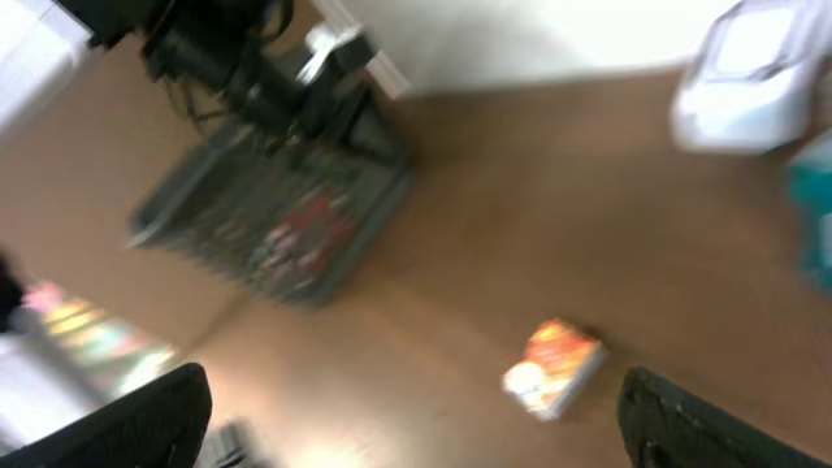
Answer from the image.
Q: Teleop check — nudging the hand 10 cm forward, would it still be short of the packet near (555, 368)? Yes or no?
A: yes
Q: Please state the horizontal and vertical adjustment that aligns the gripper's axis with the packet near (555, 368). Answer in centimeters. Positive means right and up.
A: (+12.2, -18.6)
